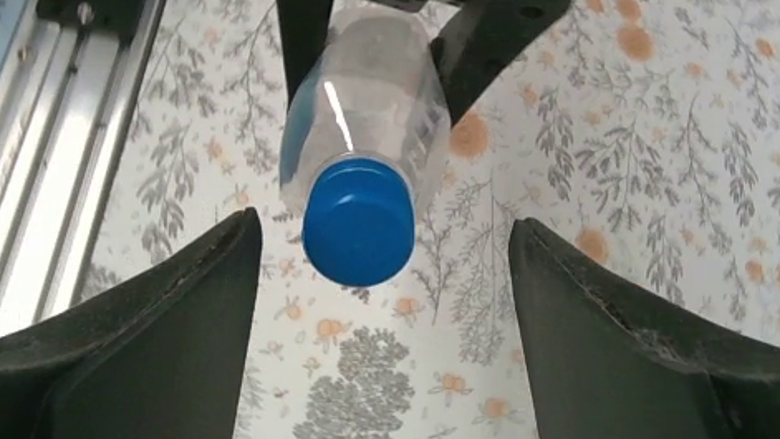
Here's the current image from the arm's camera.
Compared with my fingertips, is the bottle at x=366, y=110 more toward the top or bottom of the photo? top
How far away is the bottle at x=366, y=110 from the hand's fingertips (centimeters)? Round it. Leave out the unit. 6
